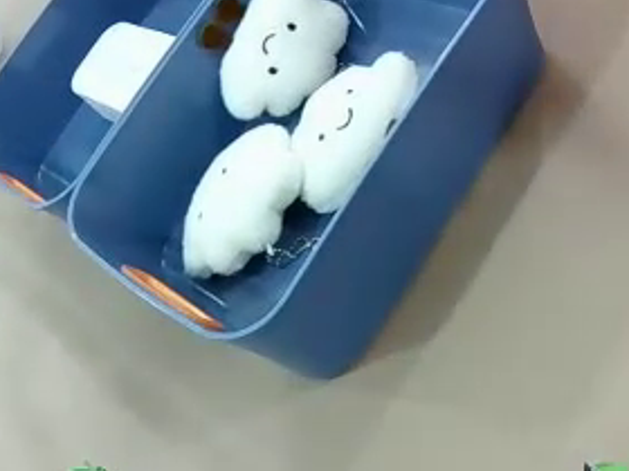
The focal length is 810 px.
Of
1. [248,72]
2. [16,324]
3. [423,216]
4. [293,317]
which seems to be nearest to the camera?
[293,317]

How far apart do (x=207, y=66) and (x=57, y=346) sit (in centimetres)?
24.1

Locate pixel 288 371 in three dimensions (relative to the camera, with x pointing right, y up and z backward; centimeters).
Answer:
(-1.5, -8.1, -48.1)

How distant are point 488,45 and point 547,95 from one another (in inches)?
2.85

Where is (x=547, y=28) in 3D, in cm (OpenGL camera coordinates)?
(14.9, 13.5, -50.1)

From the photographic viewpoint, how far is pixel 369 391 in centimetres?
44.7

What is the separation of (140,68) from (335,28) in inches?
6.11

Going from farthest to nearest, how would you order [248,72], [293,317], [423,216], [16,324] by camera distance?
[16,324], [248,72], [423,216], [293,317]

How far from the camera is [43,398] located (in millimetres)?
581

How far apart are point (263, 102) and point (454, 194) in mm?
152

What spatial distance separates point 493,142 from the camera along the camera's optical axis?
1.534ft

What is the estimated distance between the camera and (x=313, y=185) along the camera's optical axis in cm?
48.6

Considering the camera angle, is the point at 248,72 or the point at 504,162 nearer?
the point at 504,162

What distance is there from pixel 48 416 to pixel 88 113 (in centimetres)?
27.5

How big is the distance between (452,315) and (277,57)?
205 mm

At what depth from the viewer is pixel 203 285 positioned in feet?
1.769

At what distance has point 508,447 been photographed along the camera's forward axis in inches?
15.49

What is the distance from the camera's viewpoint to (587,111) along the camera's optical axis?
1.503ft

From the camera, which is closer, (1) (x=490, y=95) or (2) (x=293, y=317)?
(2) (x=293, y=317)

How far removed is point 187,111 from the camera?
1.788 ft

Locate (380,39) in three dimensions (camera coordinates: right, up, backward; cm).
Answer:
(4.6, 13.7, -55.8)

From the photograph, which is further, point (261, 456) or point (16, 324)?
point (16, 324)

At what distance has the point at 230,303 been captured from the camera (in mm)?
520
